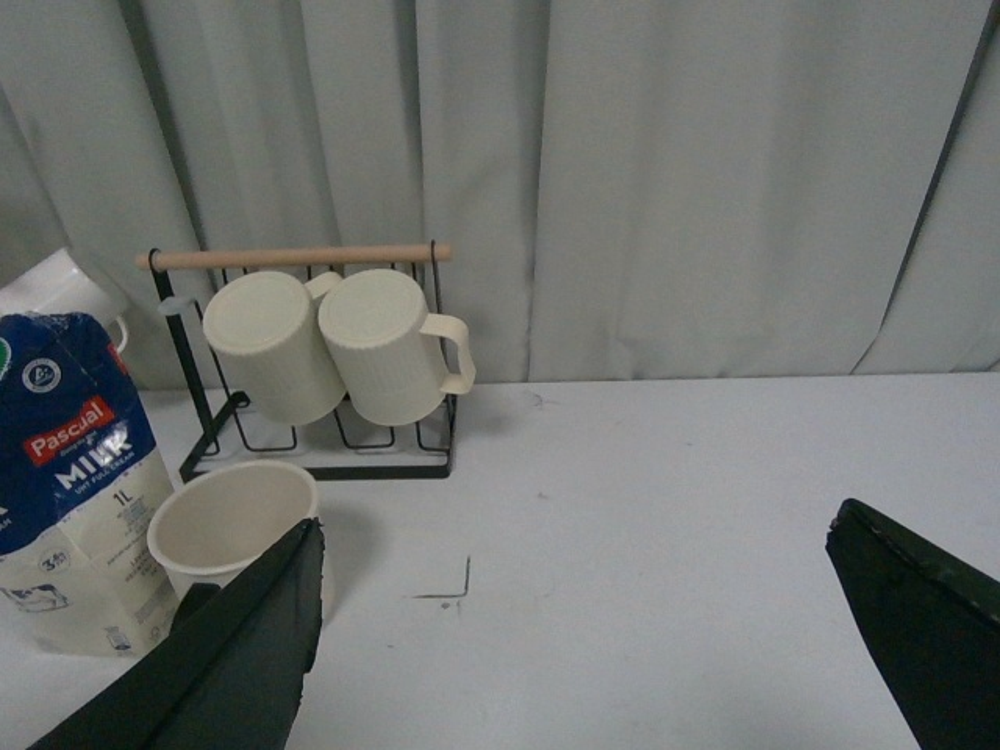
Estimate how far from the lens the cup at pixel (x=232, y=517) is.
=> 41.5 cm
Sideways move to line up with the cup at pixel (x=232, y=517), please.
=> 18.9 cm to the left
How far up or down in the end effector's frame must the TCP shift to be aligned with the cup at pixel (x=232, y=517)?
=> 21.7 cm down
